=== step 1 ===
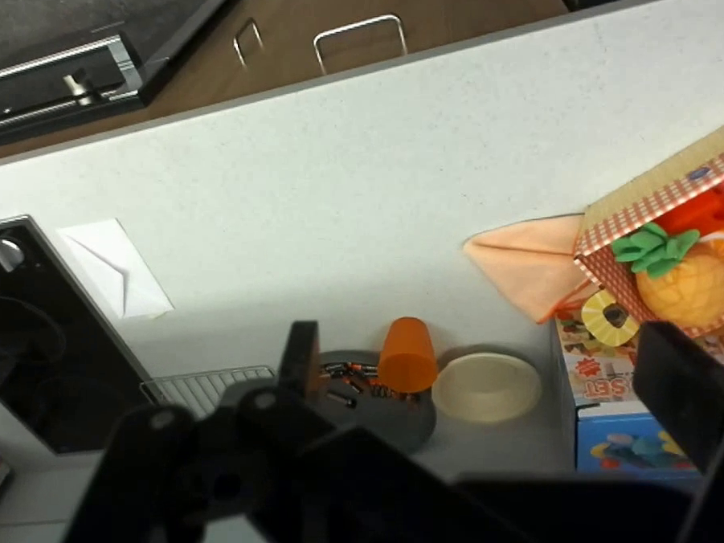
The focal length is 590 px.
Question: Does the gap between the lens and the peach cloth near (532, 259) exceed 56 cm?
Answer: yep

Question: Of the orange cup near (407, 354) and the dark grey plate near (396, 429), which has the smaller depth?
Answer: the orange cup

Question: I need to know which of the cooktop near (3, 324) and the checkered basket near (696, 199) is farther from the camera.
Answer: the cooktop

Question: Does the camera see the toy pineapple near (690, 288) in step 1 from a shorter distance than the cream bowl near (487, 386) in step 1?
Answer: yep

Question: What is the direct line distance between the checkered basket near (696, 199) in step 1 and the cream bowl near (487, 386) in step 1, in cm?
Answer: ~40.2 cm

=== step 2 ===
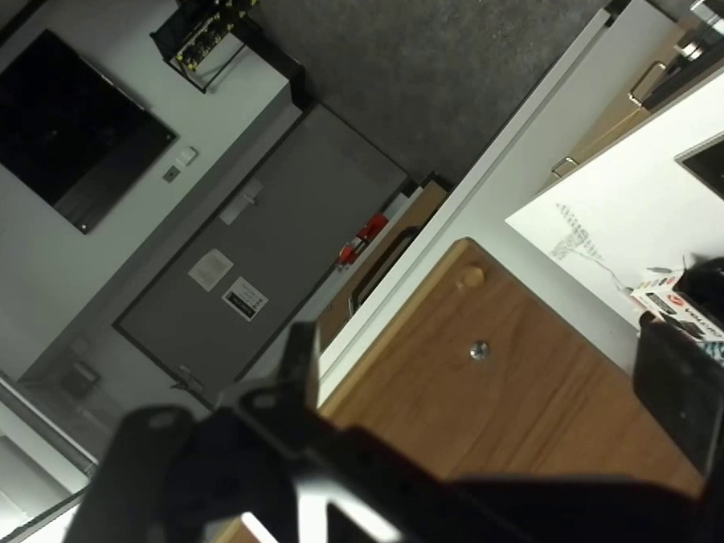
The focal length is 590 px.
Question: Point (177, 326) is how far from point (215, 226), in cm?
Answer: ~71.8 cm

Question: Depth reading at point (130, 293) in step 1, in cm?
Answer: ~83.8 cm

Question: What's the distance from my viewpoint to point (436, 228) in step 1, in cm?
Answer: ~72.0 cm

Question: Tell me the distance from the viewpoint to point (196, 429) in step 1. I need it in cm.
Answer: ~11.1 cm

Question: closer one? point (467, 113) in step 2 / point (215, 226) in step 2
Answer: point (467, 113) in step 2

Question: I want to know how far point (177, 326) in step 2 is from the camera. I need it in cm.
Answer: ~393.3 cm

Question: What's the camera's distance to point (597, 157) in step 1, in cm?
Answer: ~64.2 cm

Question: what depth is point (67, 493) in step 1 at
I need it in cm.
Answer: ~114.4 cm

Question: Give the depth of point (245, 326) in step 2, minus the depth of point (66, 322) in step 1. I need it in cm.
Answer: 307.6 cm

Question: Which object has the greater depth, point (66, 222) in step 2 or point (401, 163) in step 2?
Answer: point (401, 163) in step 2

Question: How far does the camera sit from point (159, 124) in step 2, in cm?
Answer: ~378.9 cm

